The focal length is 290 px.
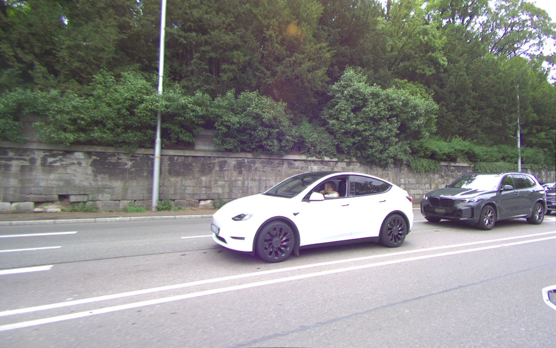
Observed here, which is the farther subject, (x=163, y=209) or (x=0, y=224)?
(x=163, y=209)

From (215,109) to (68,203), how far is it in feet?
19.5

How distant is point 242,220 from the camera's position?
4.79 meters

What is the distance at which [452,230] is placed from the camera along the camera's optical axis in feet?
26.2

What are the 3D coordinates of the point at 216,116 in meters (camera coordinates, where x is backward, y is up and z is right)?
(-11.14, 2.25, -2.47)

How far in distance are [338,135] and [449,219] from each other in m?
5.99

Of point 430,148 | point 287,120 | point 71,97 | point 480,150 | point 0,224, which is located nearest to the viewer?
point 0,224

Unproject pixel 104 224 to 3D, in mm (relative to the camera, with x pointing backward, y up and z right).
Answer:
(-8083, -1326, -4989)

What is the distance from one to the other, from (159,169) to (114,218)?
2643 mm

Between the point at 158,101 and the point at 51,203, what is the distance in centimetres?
484

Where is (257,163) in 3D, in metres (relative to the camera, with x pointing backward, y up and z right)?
(-12.66, 0.52, -1.03)

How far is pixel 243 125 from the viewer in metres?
11.8

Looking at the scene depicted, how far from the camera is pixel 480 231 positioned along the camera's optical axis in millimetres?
7988

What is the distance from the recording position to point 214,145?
11.6 m

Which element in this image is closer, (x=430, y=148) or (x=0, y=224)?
(x=0, y=224)

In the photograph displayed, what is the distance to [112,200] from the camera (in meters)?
10.2

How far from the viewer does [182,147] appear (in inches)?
447

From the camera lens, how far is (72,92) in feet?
32.9

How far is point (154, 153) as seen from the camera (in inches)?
418

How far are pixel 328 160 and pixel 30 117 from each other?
38.5 ft

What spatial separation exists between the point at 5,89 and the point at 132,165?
14.7 feet

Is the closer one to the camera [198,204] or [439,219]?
[439,219]

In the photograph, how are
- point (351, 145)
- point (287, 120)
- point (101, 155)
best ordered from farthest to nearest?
1. point (351, 145)
2. point (287, 120)
3. point (101, 155)
